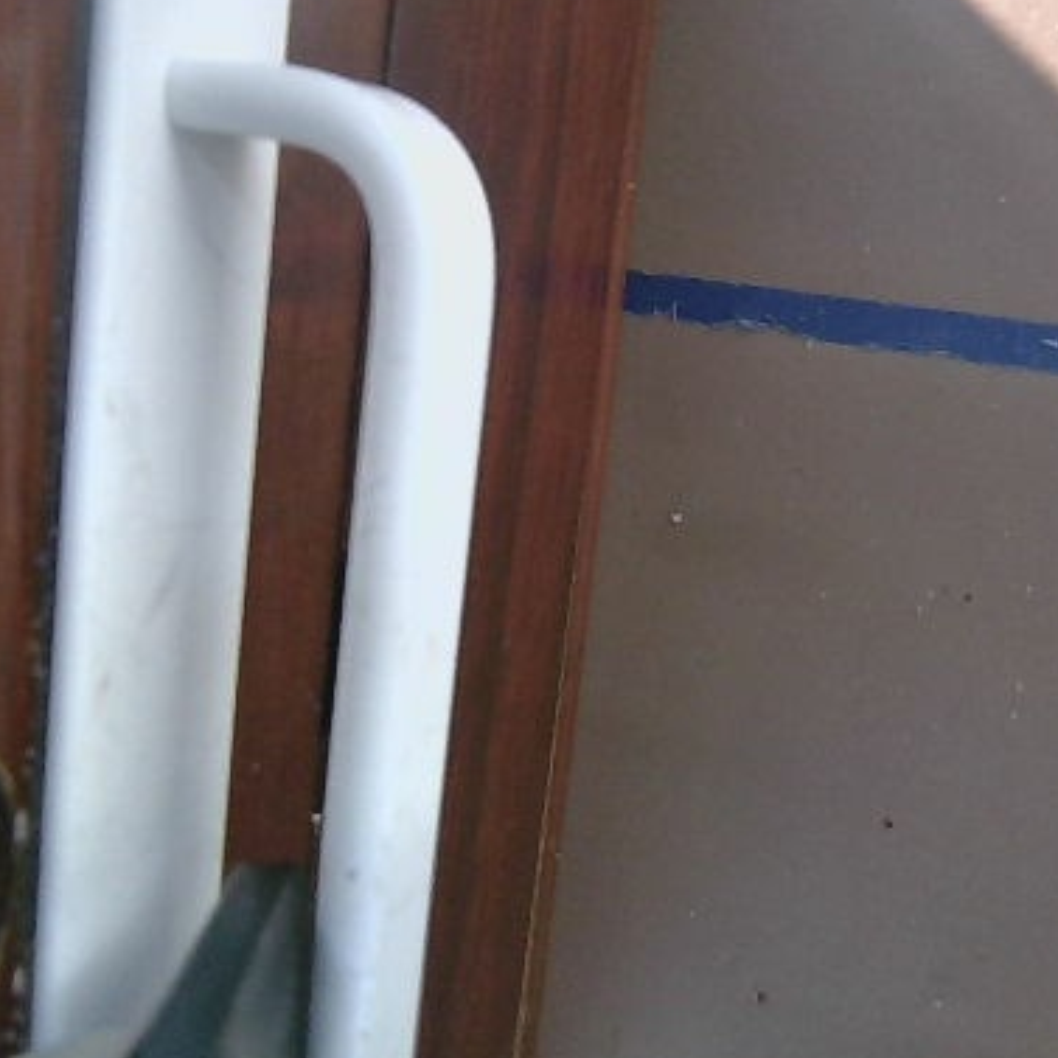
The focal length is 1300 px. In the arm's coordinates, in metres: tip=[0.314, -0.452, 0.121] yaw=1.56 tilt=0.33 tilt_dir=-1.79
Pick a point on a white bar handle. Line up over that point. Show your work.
White bar handle: pixel (408, 576)
Spot straight below the gripper: (851, 659)
Error right in the image ≈ -0.016 m
Error up in the image ≈ 0.045 m
Image right, in the arm's axes = (cos(yaw), sin(yaw)) = (cos(1.56), sin(1.56)) = (0.011, 1.000)
Image up, in the arm's axes = (-sin(yaw), cos(yaw)) = (-1.000, 0.011)
Move = error right * image right + error up * image up = -0.016 * (0.011, 1.000) + 0.045 * (-1.000, 0.011) = (-0.045, -0.016) m
Target = tip + move = (0.314, -0.452) + (-0.045, -0.016) = (0.269, -0.468) m
Length of the move = sqrt((-0.045)^2 + (-0.016)^2) = 0.048 m
Lined up before moving (within 0.02 m)? 0.048 >= 0.02, so no
